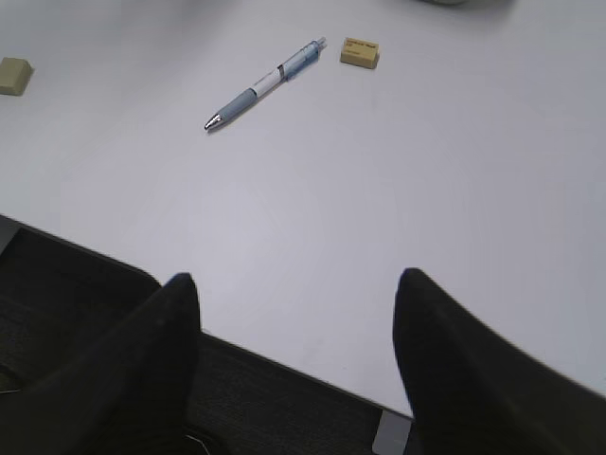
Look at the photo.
**Distance and direction, both horizontal and vertical, from the gripper's aim to the pen at (308, 54)? Reply in plain English.**
14 millimetres to the right and 27 millimetres up to line up with the pen at (308, 54).

**You're trying to reach the eraser at (358, 52). Move left or right? Reply in plain English.**
Hmm, right.

**Approach-axis distance from fingertips to the pen at (308, 54), please. Reply in plain English.**
It's 345 millimetres.

**Tell me the distance from the viewpoint to the eraser at (358, 52). Reply in plain English.**
424 millimetres, roughly.

